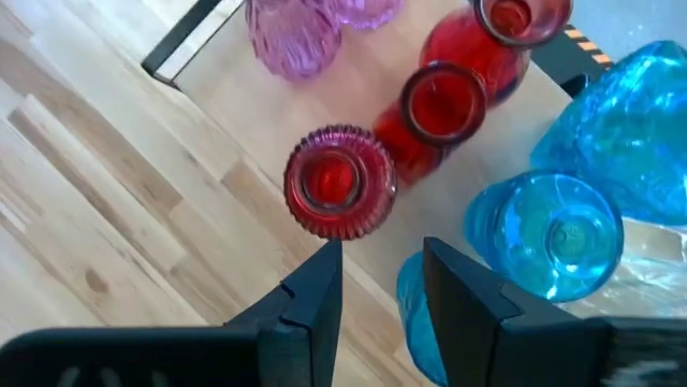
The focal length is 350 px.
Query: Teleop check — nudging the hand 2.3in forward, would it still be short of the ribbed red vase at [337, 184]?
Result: nope
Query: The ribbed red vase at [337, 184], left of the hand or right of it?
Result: left
